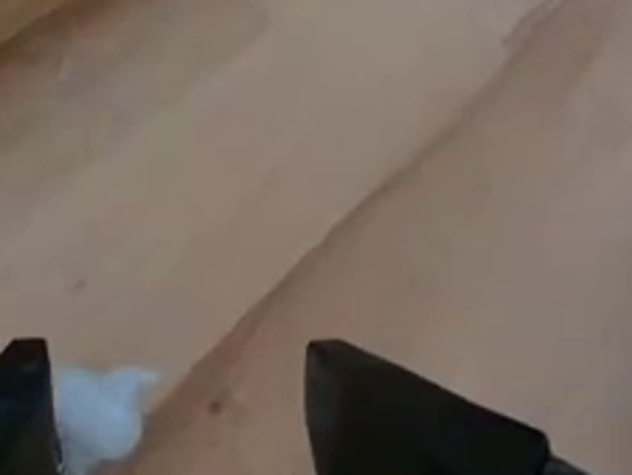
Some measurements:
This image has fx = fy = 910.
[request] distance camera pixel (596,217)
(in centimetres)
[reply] I'd say 28.3 cm.
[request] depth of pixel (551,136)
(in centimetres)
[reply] About 27.9 cm from the camera.
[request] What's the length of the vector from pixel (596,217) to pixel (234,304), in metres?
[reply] Best guess: 0.127 m.
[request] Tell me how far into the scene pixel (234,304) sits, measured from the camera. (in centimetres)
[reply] Somewhere near 20.4 cm.
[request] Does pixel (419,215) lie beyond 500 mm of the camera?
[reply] No
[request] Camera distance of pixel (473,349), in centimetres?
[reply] Looks like 24.4 cm.
